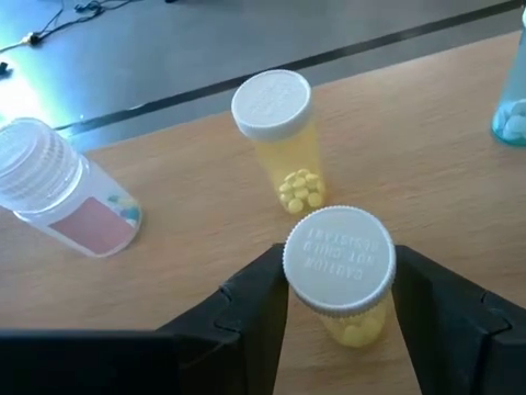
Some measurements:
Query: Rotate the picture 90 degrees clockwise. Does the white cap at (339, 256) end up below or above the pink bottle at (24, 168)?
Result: below
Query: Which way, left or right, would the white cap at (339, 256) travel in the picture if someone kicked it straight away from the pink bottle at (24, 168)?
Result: right
